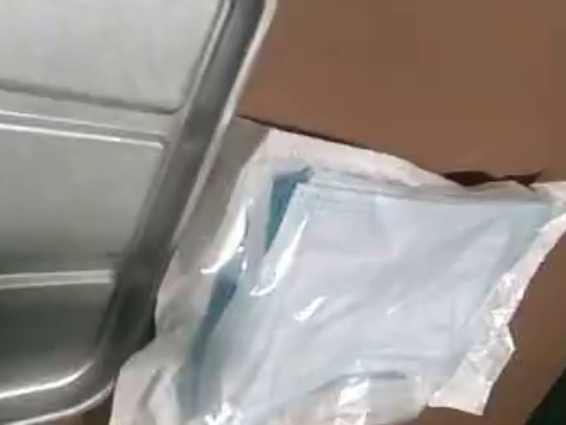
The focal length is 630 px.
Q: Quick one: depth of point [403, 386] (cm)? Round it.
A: 28 cm
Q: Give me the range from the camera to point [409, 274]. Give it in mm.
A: 240 mm
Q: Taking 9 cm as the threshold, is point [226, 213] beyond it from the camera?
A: Yes
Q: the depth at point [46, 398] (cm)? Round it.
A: 18 cm
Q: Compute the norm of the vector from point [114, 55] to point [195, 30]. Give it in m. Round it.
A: 0.02 m
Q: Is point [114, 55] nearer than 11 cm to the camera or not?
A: No
